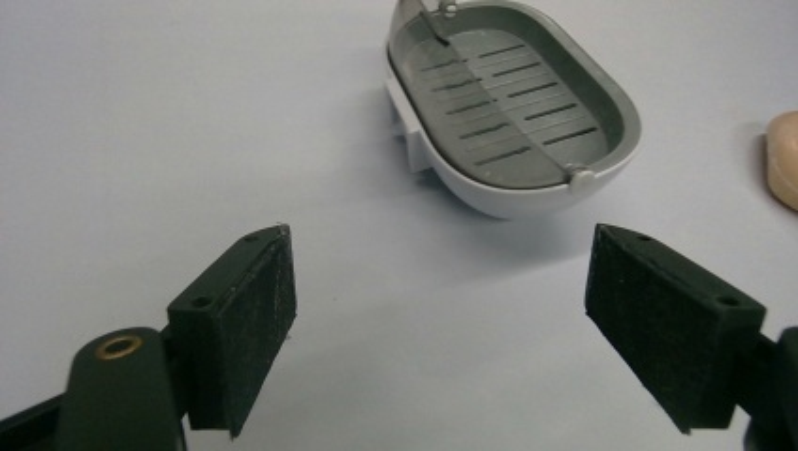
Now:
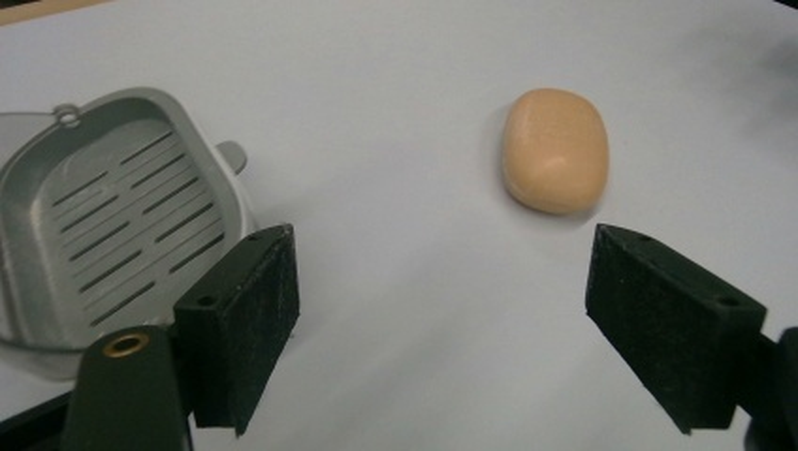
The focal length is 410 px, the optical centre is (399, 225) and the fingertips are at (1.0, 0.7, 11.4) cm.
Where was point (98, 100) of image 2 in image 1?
[473, 3]
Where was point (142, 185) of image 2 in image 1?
[503, 76]
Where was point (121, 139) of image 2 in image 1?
[477, 39]
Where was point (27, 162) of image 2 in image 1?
[408, 32]
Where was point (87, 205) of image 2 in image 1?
[453, 78]
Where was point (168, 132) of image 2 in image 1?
[521, 44]
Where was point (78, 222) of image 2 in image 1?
[448, 88]
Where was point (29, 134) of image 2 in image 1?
[419, 10]
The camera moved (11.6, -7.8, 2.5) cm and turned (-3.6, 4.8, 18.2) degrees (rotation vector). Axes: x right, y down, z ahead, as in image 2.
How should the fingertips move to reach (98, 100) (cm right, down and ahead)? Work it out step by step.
Match in image 1: (473, 3)
Lens distortion: small
With the camera's turn undone = (473, 3) rotated by (3.6, -4.8, -18.2) degrees = (361, -37)
Parallax in x = 361 - 98 = 263 px
Pixels from centre = 361 - 399 = -38 px
Depth = (focal length * move right - pixels from centre * move ahead) / parallax = (410 * 11.6 - (-38) * 2.5) / 263 = (4756 - (-95)) / 263 = 4851 / 263 = 18.4 cm
Right of the camera = (x - centre x) * depth / focal length = (98 - 399) * 18.4 / 410 = -13.5 cm
Down from the camera = (y - centre y) * depth / focal length = (100 - 225) * 18.4 / 410 = -5.6 cm
Offset = (right, down, depth) - fingertips = (-13.5, -5.6, 18.4) - (1.0, 0.7, 11.4) = (-14.5, -6.3, 7.0) cm
Between the fingers? no
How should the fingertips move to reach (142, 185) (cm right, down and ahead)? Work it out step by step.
Match in image 1: (503, 76)
Lens distortion: small
With the camera's turn undone = (503, 76) rotated by (3.6, -4.8, -18.2) degrees = (414, 28)
Parallax in x = 414 - 142 = 272 px
Pixels from centre = 414 - 399 = 15 px
Depth = (focal length * move right - pixels from centre * move ahead) / parallax = (410 * 11.6 - 15 * 2.5) / 272 = (4756 - 37.5) / 272 = 4718.5 / 272 = 17.3 cm
Right of the camera = (x - centre x) * depth / focal length = (142 - 399) * 17.3 / 410 = -10.8 cm
Down from the camera = (y - centre y) * depth / focal length = (185 - 225) * 17.3 / 410 = -1.7 cm
Offset = (right, down, depth) - fingertips = (-10.8, -1.7, 17.3) - (1.0, 0.7, 11.4) = (-11.8, -2.4, 5.9) cm
Between the fingers? no
